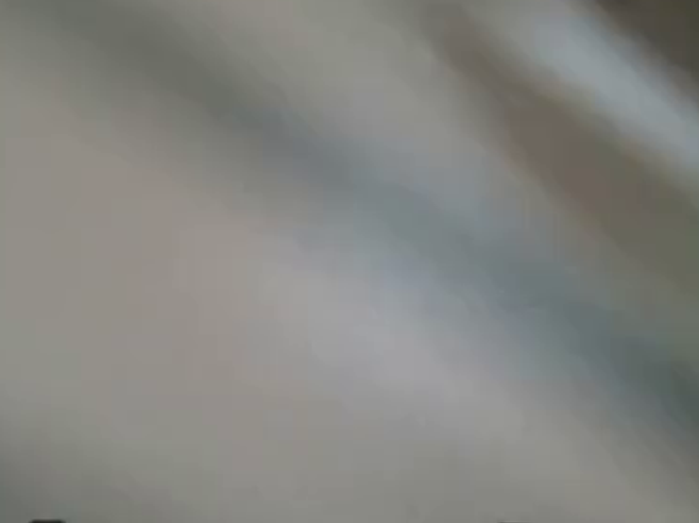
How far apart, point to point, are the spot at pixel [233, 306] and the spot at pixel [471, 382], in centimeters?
17.6
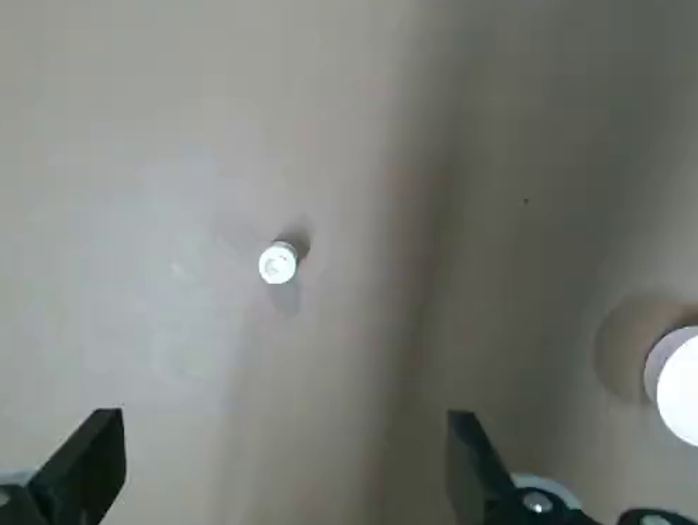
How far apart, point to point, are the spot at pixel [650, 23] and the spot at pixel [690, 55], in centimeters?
4.9
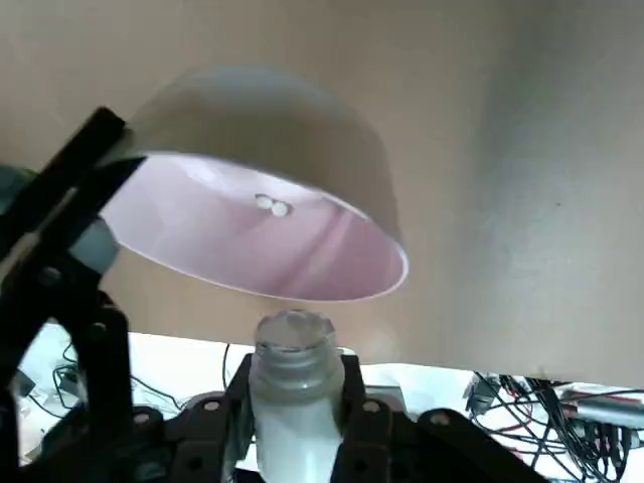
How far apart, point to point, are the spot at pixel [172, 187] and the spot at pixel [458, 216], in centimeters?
27.9
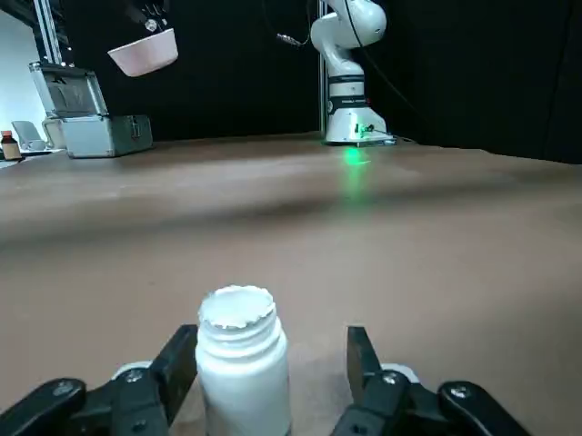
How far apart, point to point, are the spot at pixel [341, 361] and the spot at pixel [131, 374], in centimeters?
10.2
